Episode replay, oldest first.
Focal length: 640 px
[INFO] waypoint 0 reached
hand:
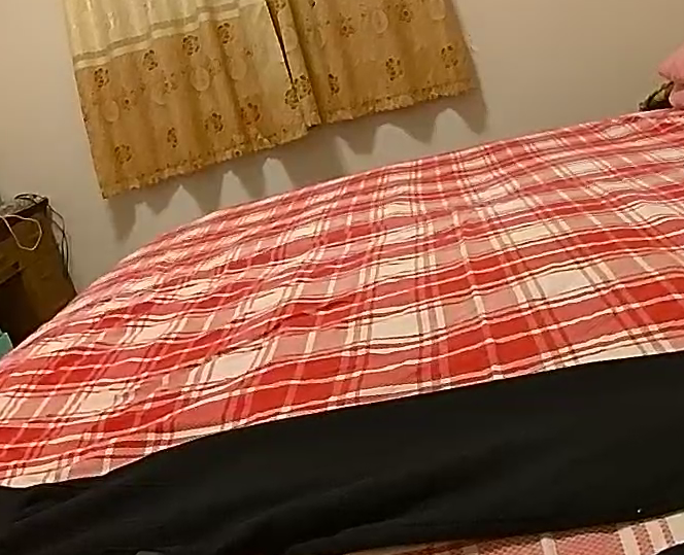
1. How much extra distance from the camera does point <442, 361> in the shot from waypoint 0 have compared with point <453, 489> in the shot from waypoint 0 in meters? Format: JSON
{"estimate_m": 0.172}
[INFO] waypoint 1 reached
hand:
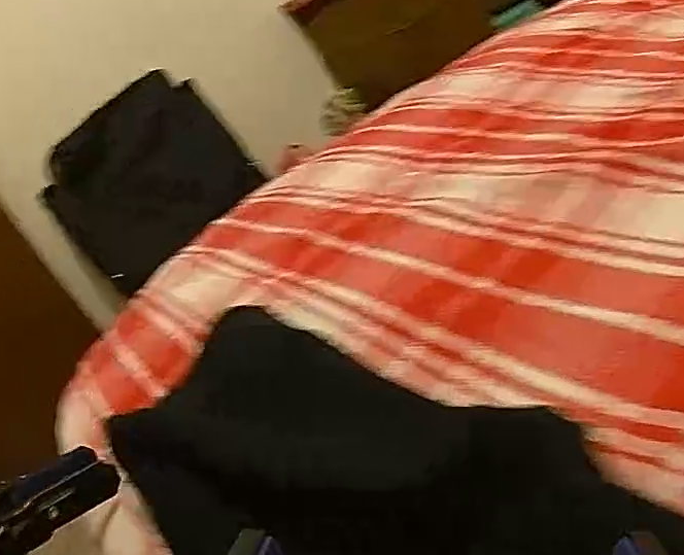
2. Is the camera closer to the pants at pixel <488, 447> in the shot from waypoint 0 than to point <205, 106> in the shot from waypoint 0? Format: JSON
{"estimate": true}
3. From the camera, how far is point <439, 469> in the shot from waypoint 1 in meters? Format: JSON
{"estimate_m": 0.194}
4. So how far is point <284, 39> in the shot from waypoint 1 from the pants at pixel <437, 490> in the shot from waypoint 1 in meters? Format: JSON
{"estimate_m": 2.195}
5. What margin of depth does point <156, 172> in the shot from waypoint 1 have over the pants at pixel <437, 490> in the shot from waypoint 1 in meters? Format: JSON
{"estimate_m": 1.698}
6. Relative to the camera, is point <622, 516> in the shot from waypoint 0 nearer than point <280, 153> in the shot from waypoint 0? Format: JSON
{"estimate": true}
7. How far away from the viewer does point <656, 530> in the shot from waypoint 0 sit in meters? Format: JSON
{"estimate_m": 0.251}
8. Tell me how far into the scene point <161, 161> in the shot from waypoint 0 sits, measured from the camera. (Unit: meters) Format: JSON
{"estimate_m": 2.420}
